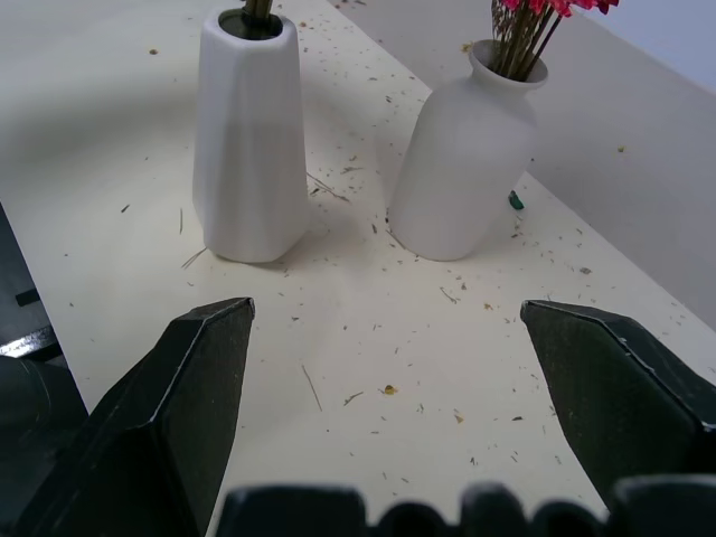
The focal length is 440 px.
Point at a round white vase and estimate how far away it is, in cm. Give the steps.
Location: (471, 148)
Edges: (414, 131), (521, 174)
Size in pixels = sqrt((521 - 414)^2 + (174 - 131)^2) = 115 px
Real size: about 7.3 cm
Distance = focal length * real size / size in pixels = 440 * 7.3 / 115 = 27.9 cm
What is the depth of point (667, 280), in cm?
37.6
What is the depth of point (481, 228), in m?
0.32
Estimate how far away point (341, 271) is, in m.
0.32
